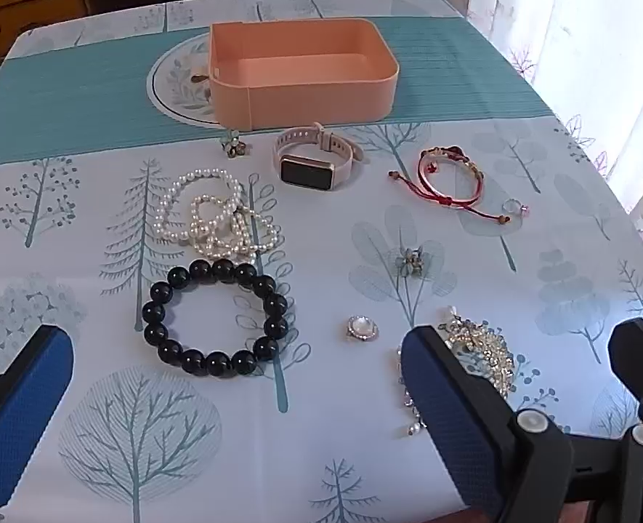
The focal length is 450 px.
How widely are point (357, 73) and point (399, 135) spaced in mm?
103

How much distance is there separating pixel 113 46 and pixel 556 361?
0.574m

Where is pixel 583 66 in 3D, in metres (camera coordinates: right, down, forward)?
(0.375, -0.244, 0.498)

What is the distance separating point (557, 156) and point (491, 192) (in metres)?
0.107

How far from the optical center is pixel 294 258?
0.310 meters

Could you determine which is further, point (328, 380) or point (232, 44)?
point (232, 44)

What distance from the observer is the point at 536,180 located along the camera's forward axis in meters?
0.370

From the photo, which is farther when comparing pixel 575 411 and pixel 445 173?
pixel 445 173

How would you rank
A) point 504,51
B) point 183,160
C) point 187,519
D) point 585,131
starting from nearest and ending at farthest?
point 187,519, point 183,160, point 585,131, point 504,51

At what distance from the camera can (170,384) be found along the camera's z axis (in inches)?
9.98

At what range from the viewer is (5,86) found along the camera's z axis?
0.420m

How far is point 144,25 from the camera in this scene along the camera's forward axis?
1.648ft

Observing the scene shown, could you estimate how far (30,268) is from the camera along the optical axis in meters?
0.287

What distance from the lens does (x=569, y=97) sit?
1.804 ft

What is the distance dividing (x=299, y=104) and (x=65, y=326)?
10.22 inches

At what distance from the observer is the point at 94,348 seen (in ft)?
0.851

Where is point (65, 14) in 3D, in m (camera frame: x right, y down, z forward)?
(-0.647, -0.634, 0.890)

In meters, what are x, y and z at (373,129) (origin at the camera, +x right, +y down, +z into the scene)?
(0.050, -0.117, 0.393)

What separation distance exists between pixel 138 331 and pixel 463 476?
23.7 centimetres

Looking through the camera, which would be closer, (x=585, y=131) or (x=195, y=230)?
(x=195, y=230)

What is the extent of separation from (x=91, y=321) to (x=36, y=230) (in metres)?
0.105

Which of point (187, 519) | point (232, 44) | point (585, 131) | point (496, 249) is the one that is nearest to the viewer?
point (187, 519)

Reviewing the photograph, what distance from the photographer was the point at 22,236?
302mm
